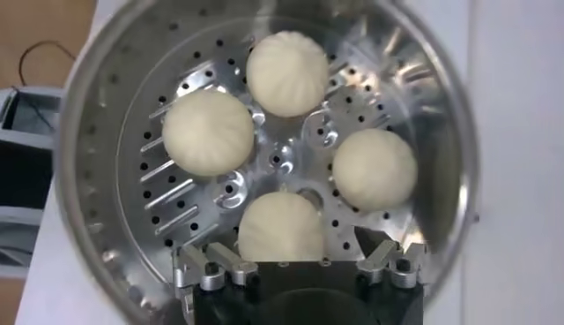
- What's the camera's distance to the point at (39, 238)? I need it in mm.
- 372mm
- How far away does the point at (504, 30) sit from the point where this was shot? I need it in mm.
- 465mm
- How far is the point at (507, 57) away from the point at (20, 24)? I need it in mm.
- 1586mm
- checking depth order, the point at (507, 57) or the point at (456, 235) nearer the camera?
- the point at (456, 235)
- How far would I have to move to get from the point at (456, 235) to the point at (45, 71) in a straight line? I need it in mm.
- 1445mm
- Say whether the point at (435, 133) is located less than 500mm from the camera that shot this. (yes/no)
- yes
- Looking at this photo, what's the depth of the point at (20, 24)? I need it in mm.
- 1127mm
